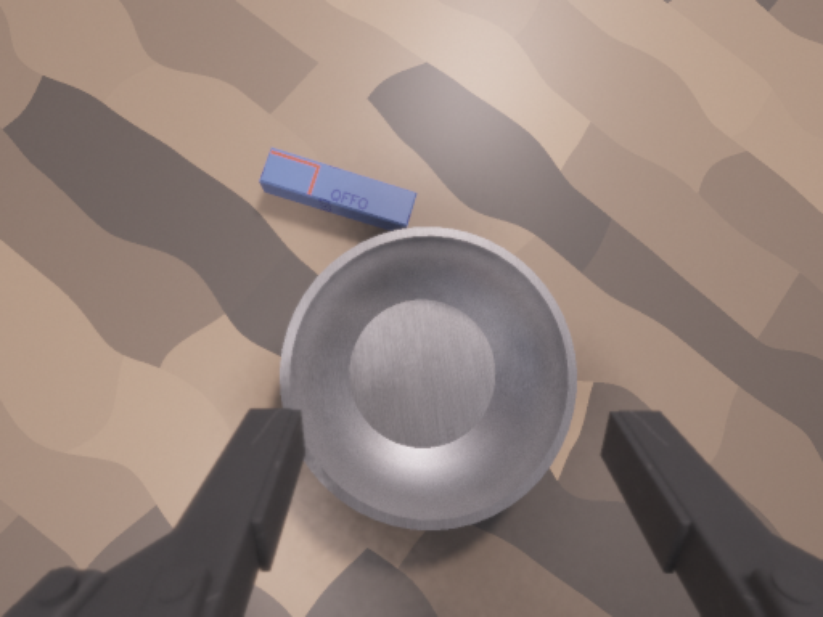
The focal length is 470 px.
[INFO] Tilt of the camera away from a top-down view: 10 degrees
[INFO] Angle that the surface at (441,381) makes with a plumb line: 90 degrees
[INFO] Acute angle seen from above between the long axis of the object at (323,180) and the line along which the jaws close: 15 degrees
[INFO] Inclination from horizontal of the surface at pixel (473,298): 35 degrees
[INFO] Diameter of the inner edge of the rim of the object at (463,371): 4.0 inches
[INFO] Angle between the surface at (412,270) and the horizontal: 42 degrees
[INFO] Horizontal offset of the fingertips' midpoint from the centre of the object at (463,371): 0.6 inches
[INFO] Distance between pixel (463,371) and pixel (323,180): 3.9 inches
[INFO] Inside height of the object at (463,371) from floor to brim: 1.1 inches
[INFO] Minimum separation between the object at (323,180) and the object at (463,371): 0.4 inches
